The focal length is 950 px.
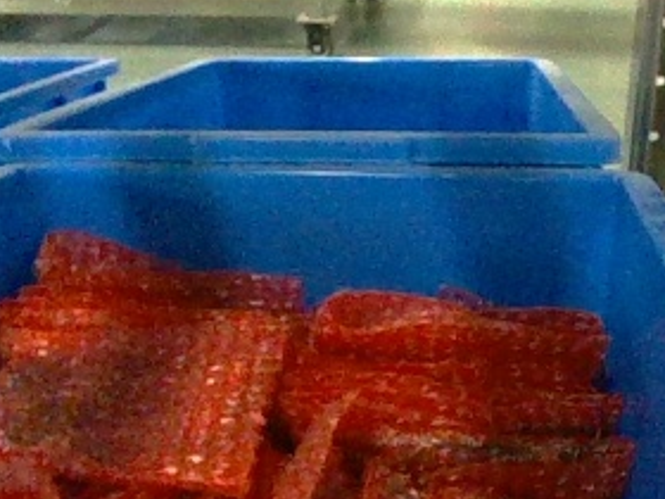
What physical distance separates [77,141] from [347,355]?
210 millimetres

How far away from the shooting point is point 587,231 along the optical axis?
501 millimetres

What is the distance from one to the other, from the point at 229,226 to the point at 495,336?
17.7cm

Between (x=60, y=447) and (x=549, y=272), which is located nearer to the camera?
(x=60, y=447)

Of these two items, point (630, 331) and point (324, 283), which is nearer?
point (630, 331)

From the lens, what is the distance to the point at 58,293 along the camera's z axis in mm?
492

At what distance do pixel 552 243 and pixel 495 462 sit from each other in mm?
154

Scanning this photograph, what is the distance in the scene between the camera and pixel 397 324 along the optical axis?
1.396 ft

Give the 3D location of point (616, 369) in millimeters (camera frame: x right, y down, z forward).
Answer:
(135, 57, 439)

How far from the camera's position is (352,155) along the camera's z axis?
531mm

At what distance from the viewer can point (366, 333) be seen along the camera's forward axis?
0.427 metres

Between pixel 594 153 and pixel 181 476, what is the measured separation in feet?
0.954

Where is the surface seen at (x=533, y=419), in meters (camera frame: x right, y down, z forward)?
(0.088, 0.074, 0.404)

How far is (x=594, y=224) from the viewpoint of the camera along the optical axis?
49.9 cm

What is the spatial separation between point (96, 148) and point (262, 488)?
0.249 metres

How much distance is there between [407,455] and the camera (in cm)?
39.7

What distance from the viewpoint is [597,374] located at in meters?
0.428

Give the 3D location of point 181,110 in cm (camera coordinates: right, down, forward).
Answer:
(-12.5, -11.7, 84.7)

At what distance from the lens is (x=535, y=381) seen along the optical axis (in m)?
0.424

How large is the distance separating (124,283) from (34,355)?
0.057 m
